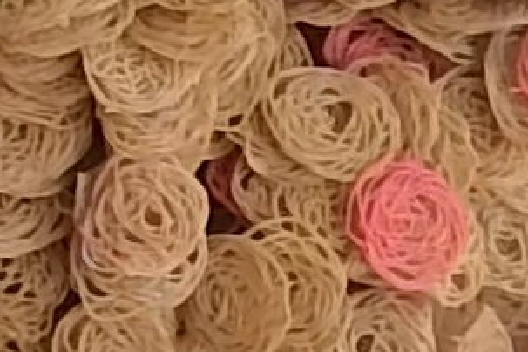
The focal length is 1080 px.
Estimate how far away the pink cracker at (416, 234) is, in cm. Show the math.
Opposite edges: (407, 157), (407, 292)
True size ≈ 6.5 cm
Apparent size = 292 − 157 = 135 px
Distance from the camera = focal length × true size ÷ apparent size = 1080 × 6.5 ÷ 135 = 52.0 cm
